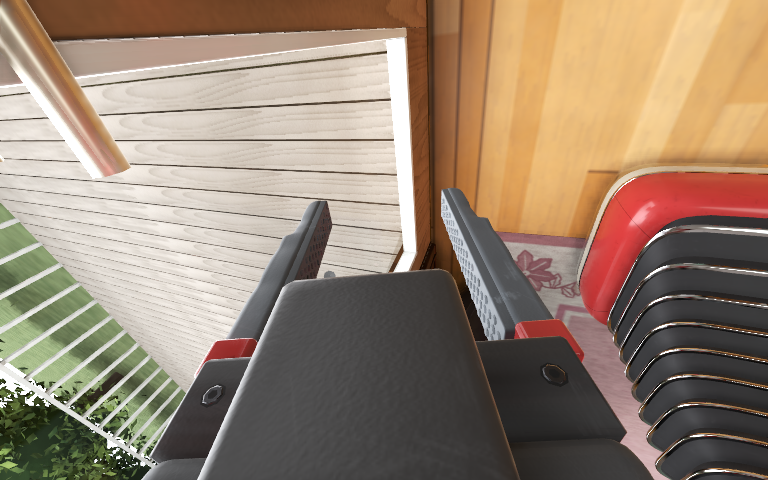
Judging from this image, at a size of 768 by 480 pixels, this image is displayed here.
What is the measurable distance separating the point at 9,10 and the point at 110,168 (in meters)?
0.062

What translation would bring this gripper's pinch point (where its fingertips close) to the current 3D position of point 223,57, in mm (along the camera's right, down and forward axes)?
(-142, -142, 85)

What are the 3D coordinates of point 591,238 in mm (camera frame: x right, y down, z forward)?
(693, -5, 956)

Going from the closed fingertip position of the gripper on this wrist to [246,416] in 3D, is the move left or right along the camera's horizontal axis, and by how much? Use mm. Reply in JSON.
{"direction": "left", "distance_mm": 16}

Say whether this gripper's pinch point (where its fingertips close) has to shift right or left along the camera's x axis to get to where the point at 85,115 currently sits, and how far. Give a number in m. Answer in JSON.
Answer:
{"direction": "left", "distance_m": 0.138}

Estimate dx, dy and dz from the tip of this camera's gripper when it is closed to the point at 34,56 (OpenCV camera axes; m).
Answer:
(-0.143, -0.056, -0.051)

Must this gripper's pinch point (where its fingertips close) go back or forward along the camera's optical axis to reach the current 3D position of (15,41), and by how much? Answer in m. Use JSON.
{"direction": "back", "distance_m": 0.055}

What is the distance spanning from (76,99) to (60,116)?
0.033ft

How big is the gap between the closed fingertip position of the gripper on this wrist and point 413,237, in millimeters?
832

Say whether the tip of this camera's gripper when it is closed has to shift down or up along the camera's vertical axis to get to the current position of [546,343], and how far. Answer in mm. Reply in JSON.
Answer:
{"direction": "down", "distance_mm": 41}

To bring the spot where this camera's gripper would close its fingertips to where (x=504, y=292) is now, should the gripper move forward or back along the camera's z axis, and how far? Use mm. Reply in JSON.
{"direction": "back", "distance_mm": 80}

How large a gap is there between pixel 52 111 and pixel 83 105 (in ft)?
0.036

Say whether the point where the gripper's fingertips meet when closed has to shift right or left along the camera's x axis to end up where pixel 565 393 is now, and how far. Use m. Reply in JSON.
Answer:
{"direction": "right", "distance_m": 0.032}

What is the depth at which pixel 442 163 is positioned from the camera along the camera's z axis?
1066 millimetres

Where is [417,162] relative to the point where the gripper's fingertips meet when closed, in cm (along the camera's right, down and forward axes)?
(10.6, -22.9, 74.8)

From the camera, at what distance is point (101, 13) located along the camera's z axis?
178 mm

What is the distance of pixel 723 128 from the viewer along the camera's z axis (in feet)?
2.465

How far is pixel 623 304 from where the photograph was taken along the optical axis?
830 millimetres

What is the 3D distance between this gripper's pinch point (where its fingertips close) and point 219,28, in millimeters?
234

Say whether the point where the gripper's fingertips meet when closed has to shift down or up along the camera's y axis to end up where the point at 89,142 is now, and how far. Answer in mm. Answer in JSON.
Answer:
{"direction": "up", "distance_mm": 27}
